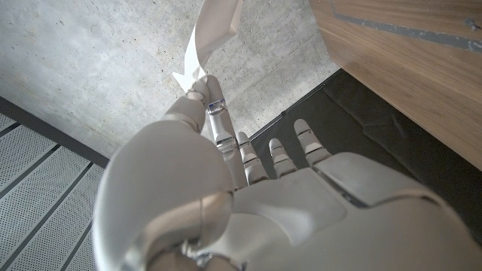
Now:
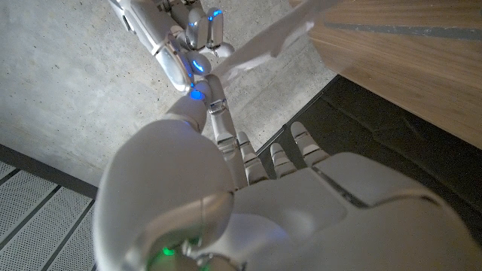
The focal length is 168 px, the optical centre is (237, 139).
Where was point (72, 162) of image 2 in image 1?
[72, 124]
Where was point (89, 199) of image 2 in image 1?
[88, 161]
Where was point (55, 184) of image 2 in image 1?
[54, 143]
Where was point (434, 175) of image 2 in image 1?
[408, 167]
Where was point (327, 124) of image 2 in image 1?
[324, 115]
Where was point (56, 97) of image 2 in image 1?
[59, 55]
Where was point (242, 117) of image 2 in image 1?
[244, 99]
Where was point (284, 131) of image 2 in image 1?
[282, 117]
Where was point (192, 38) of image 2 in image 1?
moved
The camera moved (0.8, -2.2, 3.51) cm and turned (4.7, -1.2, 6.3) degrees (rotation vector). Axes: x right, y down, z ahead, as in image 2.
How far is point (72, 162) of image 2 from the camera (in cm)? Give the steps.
Match in image 1: (72, 124)
Lens distortion: small
Without the rotation = (72, 124) rotated by (-4.7, 1.2, -6.3) degrees = (79, 156)
Disparity in x = 79 − 72 = 7 px, too small to triangulate
Depth by eye ≈ 102.8 cm
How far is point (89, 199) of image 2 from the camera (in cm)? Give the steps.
Match in image 1: (88, 161)
Lens distortion: small, but non-square pixels can throw off triangulation
Depth by eye ≈ 107.9 cm
